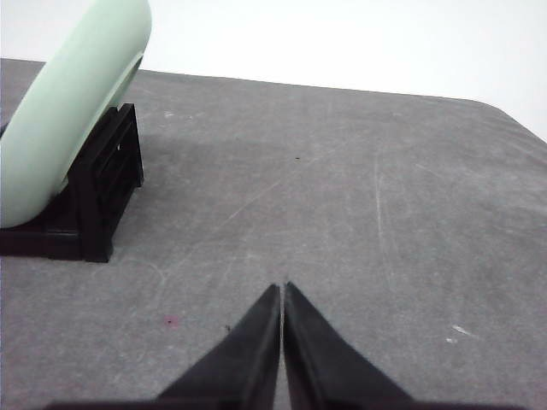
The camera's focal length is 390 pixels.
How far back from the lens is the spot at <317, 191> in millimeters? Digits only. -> 397
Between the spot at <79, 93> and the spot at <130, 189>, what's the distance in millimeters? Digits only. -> 156
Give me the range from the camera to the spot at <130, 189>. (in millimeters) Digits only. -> 350
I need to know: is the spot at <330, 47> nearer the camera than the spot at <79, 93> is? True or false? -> false
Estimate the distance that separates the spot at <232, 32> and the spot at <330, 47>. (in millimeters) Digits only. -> 165
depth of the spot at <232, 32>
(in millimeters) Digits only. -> 644
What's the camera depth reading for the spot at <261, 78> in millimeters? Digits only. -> 685
